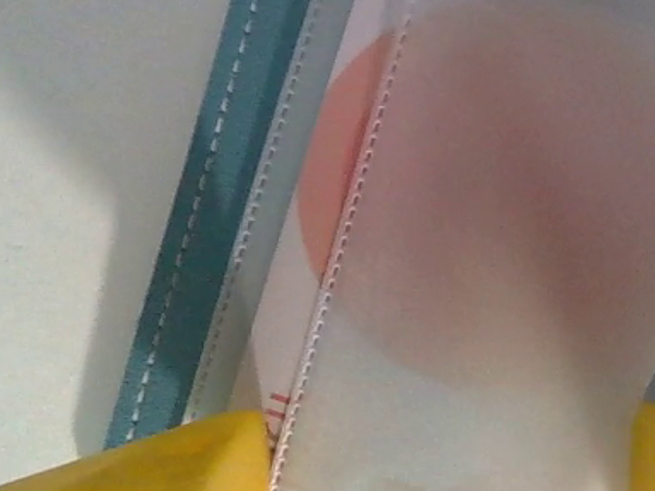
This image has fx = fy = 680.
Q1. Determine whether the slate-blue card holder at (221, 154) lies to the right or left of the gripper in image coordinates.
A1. Left.

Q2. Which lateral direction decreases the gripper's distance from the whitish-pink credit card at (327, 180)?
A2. Left.

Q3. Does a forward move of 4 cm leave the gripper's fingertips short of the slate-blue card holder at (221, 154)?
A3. No.

